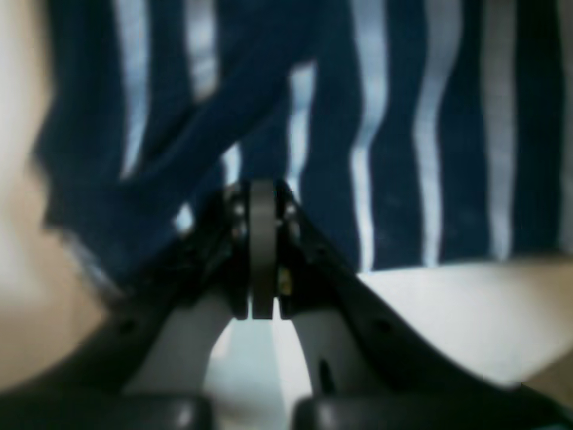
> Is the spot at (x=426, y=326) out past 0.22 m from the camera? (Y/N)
N.
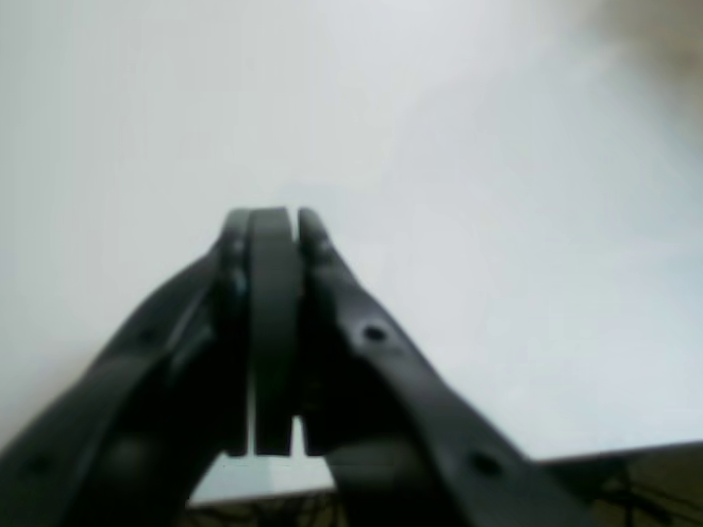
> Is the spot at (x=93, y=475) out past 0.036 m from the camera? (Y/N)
Y.
